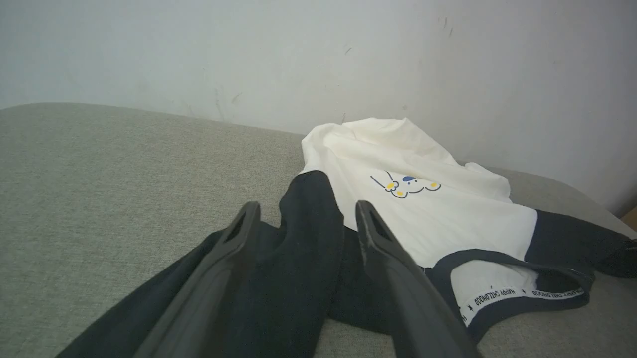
[request] If I'm looking through this camera, how far away is the point at (350,181)?
1: 28.9 centimetres 2: 15.6 centimetres
[reply] 1
[request] If I'm looking through this camera, how far away is the point at (485,131)?
1: 214.0 centimetres 2: 111.7 centimetres 3: 410.0 centimetres 4: 58.3 centimetres
[reply] 4
[request] If I'm looking through this camera, how far away is the point at (61,97)?
1: 225.6 centimetres 2: 46.8 centimetres 3: 495.2 centimetres 4: 102.8 centimetres
[reply] 2
